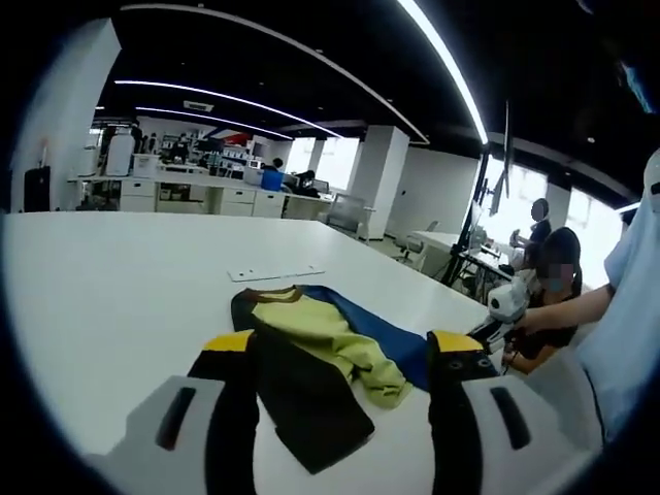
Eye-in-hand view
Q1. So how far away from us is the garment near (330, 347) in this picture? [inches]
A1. 12.6 inches

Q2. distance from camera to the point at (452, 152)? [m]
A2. 4.416 metres

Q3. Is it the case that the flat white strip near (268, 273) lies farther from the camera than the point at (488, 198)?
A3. no

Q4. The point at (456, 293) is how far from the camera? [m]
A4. 0.771 metres

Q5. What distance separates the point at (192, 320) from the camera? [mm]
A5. 296 millimetres

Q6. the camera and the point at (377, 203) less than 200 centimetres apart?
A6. no

